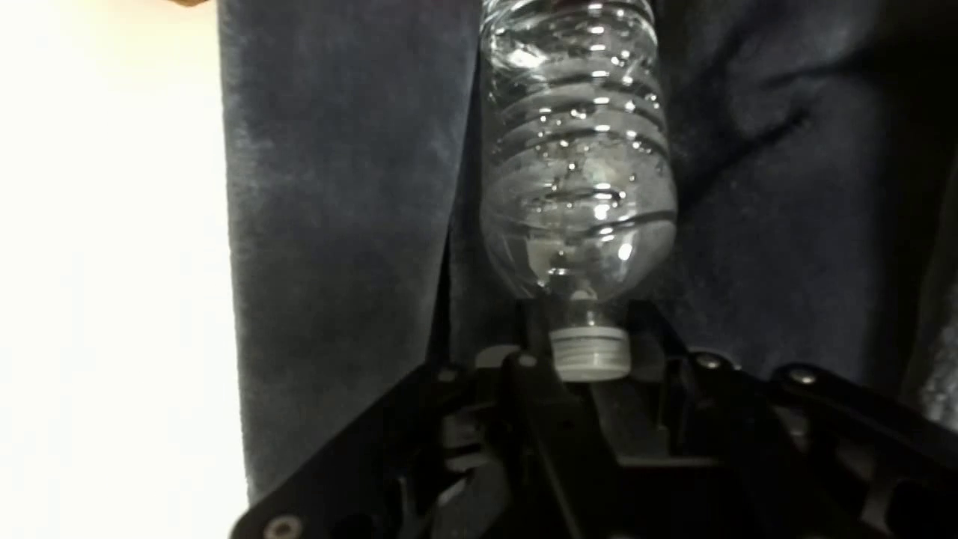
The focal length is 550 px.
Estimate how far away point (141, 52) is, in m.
1.096
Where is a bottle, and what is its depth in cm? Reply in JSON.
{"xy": [610, 214], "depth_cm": 15.4}
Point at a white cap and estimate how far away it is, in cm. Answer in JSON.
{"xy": [590, 346], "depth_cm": 14.8}
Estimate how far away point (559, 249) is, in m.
0.155
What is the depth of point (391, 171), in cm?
21.8
